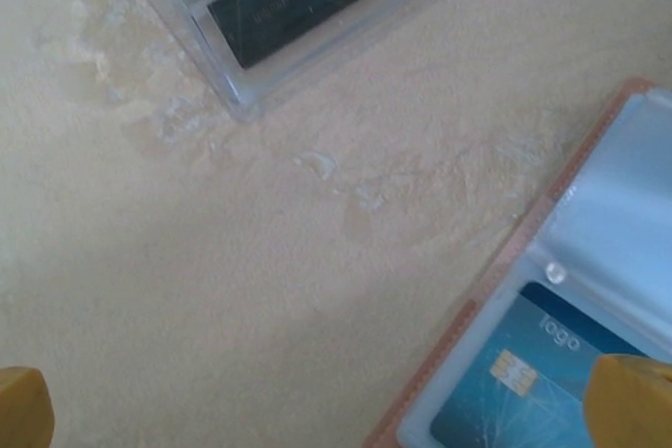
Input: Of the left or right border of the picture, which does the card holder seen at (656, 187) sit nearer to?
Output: right
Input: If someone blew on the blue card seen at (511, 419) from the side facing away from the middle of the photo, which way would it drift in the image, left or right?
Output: left
